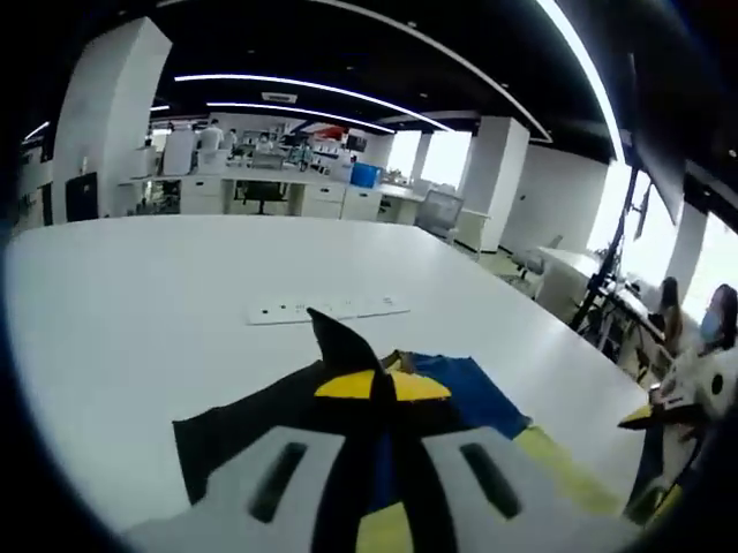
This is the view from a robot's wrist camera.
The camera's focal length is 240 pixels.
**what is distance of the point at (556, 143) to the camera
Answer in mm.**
3599 mm

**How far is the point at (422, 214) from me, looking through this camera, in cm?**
277.3 cm

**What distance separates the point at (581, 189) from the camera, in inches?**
131.1 in

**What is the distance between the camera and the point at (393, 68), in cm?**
299.8 cm

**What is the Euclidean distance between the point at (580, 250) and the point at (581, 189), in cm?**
121.7 cm

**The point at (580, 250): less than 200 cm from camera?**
no

